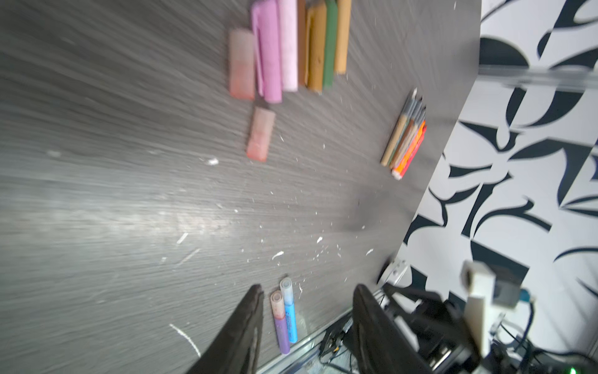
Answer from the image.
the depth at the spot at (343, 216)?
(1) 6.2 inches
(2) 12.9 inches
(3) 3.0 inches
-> 2
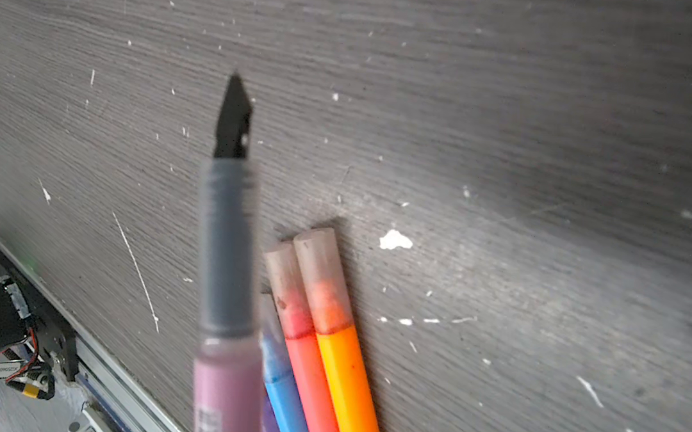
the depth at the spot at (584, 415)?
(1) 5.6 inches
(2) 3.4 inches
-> 1
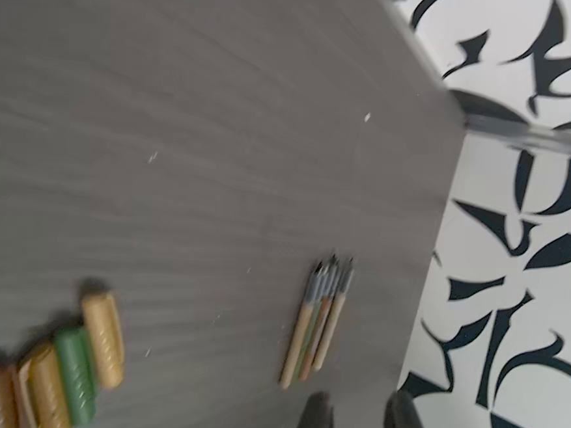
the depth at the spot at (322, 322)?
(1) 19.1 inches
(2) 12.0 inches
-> 1
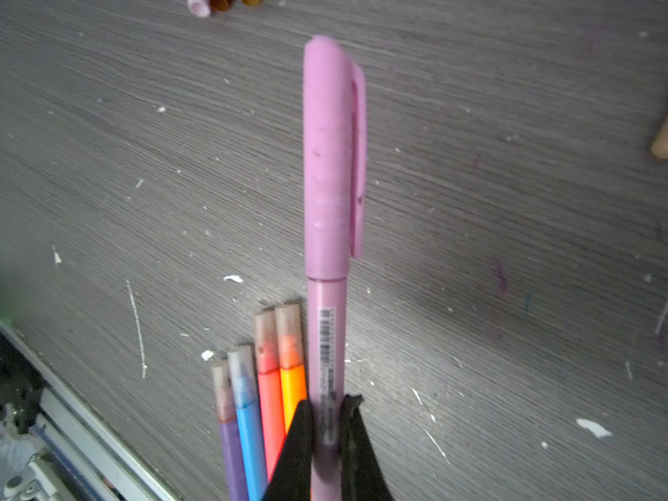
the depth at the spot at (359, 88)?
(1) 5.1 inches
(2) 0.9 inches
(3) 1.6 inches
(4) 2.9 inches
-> 4
